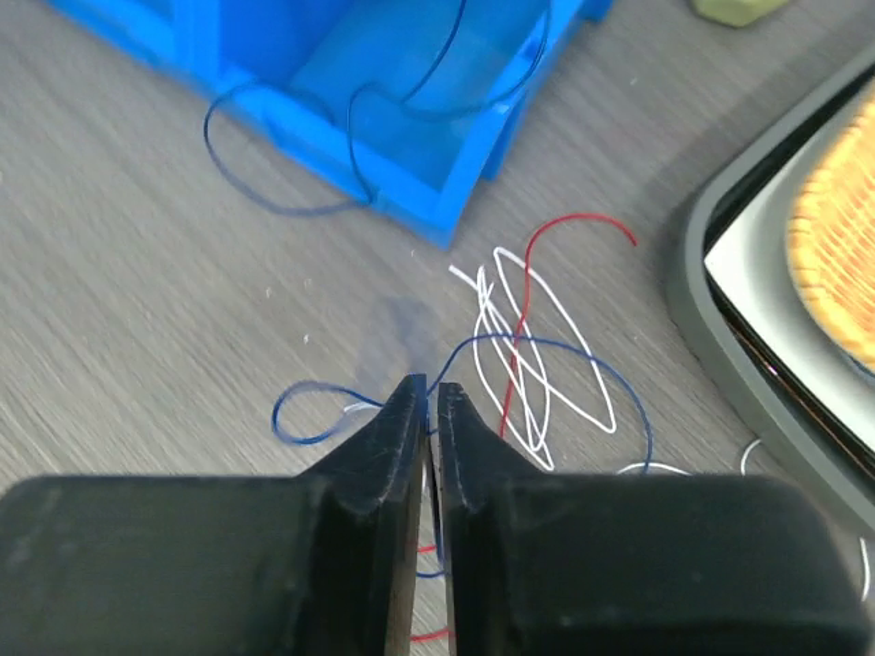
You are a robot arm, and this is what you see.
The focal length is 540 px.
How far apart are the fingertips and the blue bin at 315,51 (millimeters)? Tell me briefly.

The fingertips are 269 mm from the blue bin at 315,51.

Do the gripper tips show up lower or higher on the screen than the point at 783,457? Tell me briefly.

In the picture, the gripper tips appear higher than the point at 783,457.

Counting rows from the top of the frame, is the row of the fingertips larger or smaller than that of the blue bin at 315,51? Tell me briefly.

The row number is larger for the fingertips.

